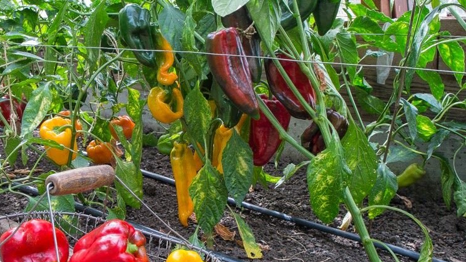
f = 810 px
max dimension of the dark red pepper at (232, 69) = 12.5 centimeters.
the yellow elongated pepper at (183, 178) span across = 3.5 centimeters.
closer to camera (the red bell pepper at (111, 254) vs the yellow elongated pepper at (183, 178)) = The red bell pepper.
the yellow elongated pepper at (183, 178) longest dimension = 14.5 centimeters.
